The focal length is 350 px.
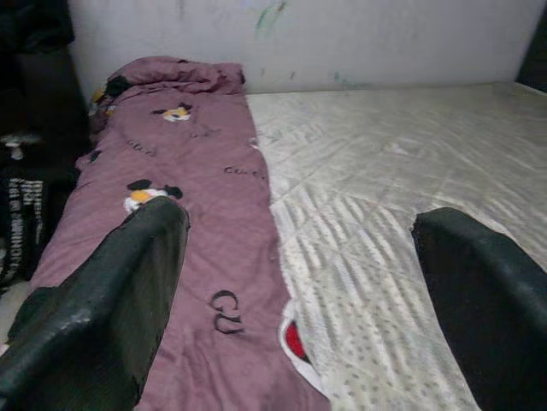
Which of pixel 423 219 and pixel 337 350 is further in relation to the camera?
pixel 337 350

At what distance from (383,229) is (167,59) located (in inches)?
38.85

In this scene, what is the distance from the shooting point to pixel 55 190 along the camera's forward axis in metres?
1.008

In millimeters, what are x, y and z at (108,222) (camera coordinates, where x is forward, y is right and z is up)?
(692, -331, -40)

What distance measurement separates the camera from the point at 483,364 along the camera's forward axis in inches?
2.85

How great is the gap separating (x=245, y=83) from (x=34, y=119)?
0.730 meters

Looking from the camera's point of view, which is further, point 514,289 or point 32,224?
point 32,224

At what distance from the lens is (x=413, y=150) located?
1002mm

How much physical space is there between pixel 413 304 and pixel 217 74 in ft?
3.339

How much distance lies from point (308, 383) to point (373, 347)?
4.69 inches

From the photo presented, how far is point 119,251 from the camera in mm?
67

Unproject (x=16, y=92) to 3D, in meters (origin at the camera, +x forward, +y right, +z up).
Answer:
(0.923, -0.684, 0.290)

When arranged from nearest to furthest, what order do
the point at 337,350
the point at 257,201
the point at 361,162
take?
the point at 337,350
the point at 257,201
the point at 361,162

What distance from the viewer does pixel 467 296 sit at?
7.7cm

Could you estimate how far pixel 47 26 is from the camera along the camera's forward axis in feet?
2.898

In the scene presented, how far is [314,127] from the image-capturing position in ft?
3.699

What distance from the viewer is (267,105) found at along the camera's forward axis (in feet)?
4.166

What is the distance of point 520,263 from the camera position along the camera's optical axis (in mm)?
67

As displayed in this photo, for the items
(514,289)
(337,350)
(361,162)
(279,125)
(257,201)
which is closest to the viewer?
(514,289)

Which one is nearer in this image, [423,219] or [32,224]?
[423,219]

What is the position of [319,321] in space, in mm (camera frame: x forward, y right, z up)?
(532, 69, -183)

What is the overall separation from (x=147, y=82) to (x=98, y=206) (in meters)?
0.661

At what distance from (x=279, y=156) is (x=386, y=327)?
559 mm
